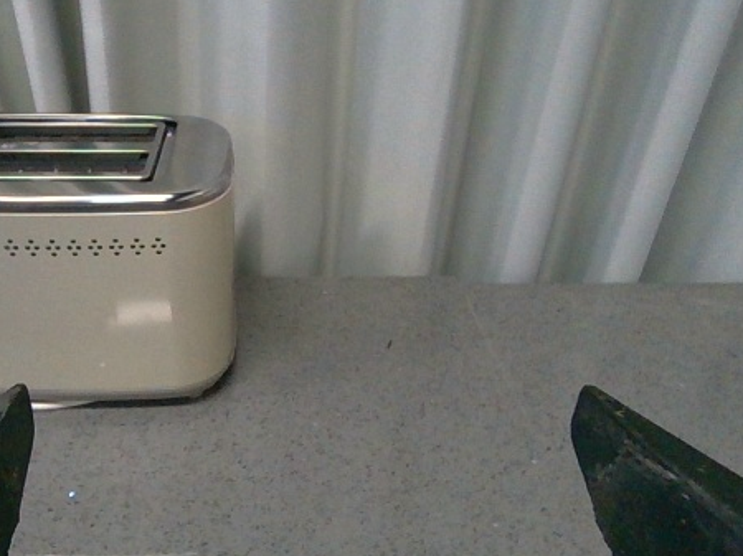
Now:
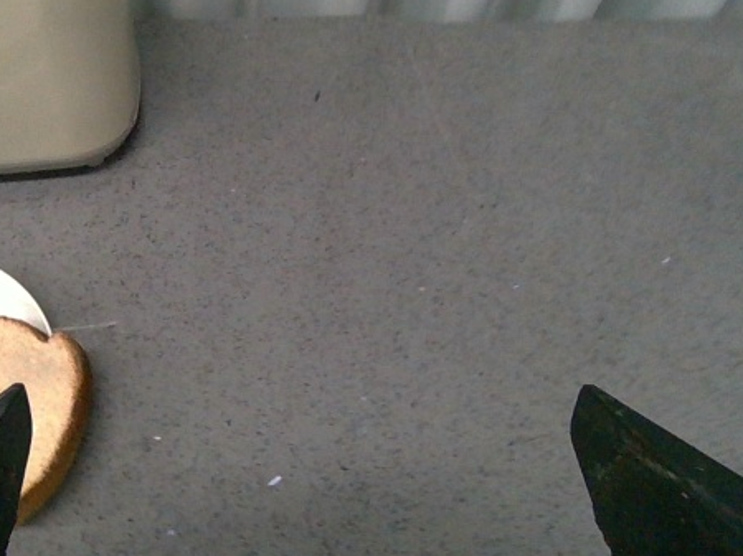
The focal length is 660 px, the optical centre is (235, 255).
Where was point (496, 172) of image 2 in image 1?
[559, 417]
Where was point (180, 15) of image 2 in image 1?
[269, 273]
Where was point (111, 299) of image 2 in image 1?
[205, 518]
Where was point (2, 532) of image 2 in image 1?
on the gripper
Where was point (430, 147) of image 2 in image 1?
[494, 392]
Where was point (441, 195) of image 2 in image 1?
[508, 436]
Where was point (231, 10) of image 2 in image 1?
[312, 270]
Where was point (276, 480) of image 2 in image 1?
out of view
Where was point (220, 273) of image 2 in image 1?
[304, 499]
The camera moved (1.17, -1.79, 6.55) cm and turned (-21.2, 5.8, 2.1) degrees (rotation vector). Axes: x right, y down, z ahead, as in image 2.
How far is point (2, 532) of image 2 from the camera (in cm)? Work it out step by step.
In image 1: it moves with the camera, so can't triangulate
Depth by eye ≈ 8.9 cm
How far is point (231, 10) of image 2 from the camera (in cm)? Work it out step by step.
In image 1: (312, 270)
Lens distortion: small
With the camera's turn undone = (312, 270) rotated by (21.2, -5.8, -2.1) degrees = (243, 15)
Parallax in x = 243 − 231 = 12 px
Pixels from centre = 243 − 235 = 8 px
Depth = (focal length × move right − pixels from centre × move ahead) ÷ parallax = (660 × 1.17 − 8 × 6.55) ÷ 12 = (772.2 − 52.4) ÷ 12 = 719.8 ÷ 12 = 60.0 cm
